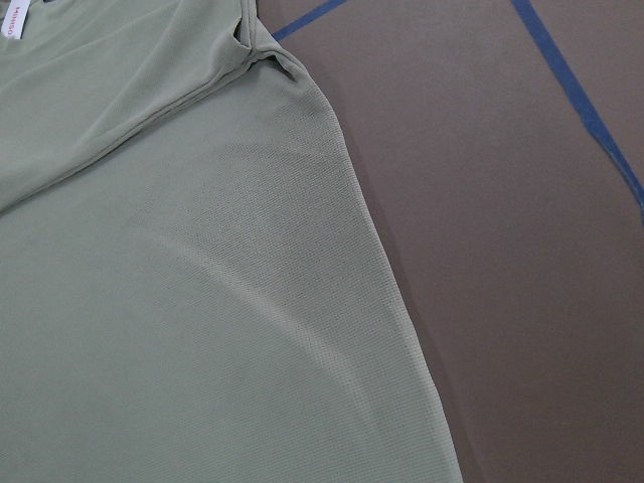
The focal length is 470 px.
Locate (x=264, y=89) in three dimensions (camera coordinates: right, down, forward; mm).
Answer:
(-49, -126, 388)

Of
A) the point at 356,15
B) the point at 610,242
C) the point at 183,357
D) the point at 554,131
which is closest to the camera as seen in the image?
the point at 610,242

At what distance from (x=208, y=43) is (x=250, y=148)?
121 mm

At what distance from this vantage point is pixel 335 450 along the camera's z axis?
0.29 metres

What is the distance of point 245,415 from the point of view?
1.048ft

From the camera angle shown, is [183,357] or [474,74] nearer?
[474,74]

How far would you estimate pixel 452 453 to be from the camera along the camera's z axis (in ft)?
0.86

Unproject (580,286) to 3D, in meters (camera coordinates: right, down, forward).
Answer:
(0.146, 0.026, 0.265)

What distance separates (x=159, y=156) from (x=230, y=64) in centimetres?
10.0

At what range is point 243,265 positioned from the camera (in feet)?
1.14

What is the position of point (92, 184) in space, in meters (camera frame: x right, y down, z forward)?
(-0.213, -0.051, 0.429)

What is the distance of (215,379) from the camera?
0.33 meters

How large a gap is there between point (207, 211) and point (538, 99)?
253mm

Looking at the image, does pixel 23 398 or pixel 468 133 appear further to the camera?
pixel 23 398

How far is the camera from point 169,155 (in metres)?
0.40

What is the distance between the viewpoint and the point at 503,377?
26.8 cm

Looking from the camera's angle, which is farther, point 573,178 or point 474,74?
point 474,74

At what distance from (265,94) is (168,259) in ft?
0.52

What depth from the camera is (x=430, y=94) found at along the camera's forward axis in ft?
1.08

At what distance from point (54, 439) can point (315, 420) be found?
22.8 cm

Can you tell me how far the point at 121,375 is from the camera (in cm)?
36.5

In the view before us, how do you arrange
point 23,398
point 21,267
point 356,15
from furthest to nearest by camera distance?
point 21,267 > point 23,398 > point 356,15

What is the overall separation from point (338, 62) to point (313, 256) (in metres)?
0.16
